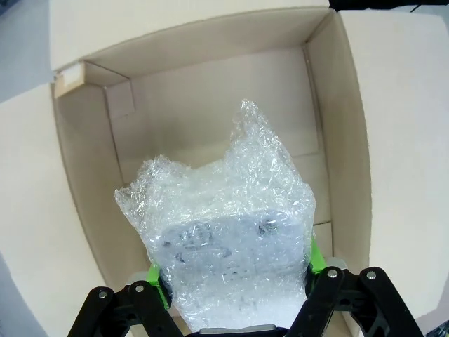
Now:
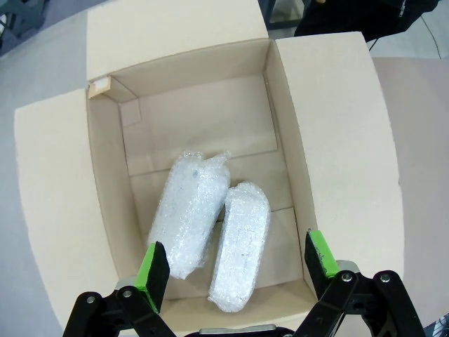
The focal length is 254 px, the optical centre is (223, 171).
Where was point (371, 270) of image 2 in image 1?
[411, 304]
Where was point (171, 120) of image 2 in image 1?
[176, 109]
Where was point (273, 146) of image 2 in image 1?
[313, 147]
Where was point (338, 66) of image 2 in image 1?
[419, 61]
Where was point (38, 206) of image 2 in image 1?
[17, 244]
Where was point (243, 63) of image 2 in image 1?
[281, 35]
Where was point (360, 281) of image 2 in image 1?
on the gripper
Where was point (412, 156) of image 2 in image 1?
out of view
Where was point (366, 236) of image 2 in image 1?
[415, 273]
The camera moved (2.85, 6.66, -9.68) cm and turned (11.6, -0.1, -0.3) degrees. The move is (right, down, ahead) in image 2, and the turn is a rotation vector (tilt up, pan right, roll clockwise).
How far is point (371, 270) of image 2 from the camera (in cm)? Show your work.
In image 1: (411, 304)
Lens distortion: too large to triangulate
Depth: about 26.7 cm
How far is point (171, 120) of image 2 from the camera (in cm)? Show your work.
In image 1: (176, 109)
Lens distortion: small
Corrected for the turn = (176, 109) rotated by (-11.6, 0.1, 0.3) degrees = (178, 161)
Disparity in y = 161 - 120 = 41 px
Pixels from centre = 161 - 171 = -10 px
Depth = (focal length * move down - pixels from centre * move ahead) / disparity = (254 * 6.66 - (-10) * (-9.68)) / 41 = (1691.64 - 96.8) / 41 = 1594.84 / 41 = 38.9 cm
